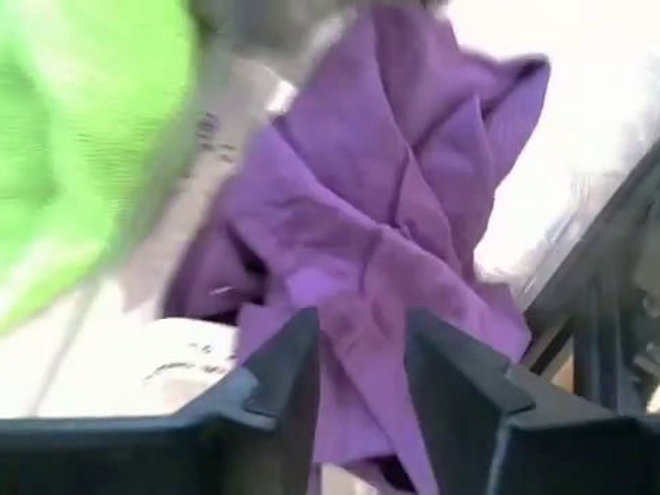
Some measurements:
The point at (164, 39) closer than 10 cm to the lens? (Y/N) N
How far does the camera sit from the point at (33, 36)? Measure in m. Estimated at 0.136 m.
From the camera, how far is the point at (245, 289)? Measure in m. I'd estimate 0.168 m.
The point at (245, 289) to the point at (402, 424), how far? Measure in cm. The distance is about 7.4 cm.
